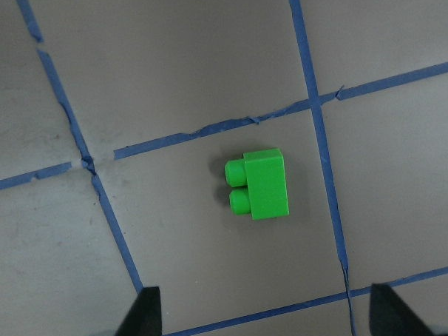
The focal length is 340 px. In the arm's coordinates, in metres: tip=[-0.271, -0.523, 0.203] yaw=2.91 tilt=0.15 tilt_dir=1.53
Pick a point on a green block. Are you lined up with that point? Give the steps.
Green block: pixel (259, 173)
Going straight down, the gripper lands at: (244, 181)
Gap right in the picture ≈ 0.014 m
Gap up in the picture ≈ 0.009 m
Picture right, in the arm's axes = (cos(yaw), sin(yaw)) = (cos(2.91), sin(2.91)) = (-0.973, 0.230)
Picture up, in the arm's axes = (-sin(yaw), cos(yaw)) = (-0.230, -0.973)
Move = gap right × picture right + gap up × picture up = 0.014 × (-0.973, 0.230) + 0.009 × (-0.230, -0.973) = (-0.016, -0.006) m
Goal = tip + move = (-0.271, -0.523) + (-0.016, -0.006) = (-0.287, -0.529) m
Length of the move = √((-0.016)² + (-0.006)²) = 0.017 m
Lined up (within 0.02 m)? 0.017 < 0.02, so yes
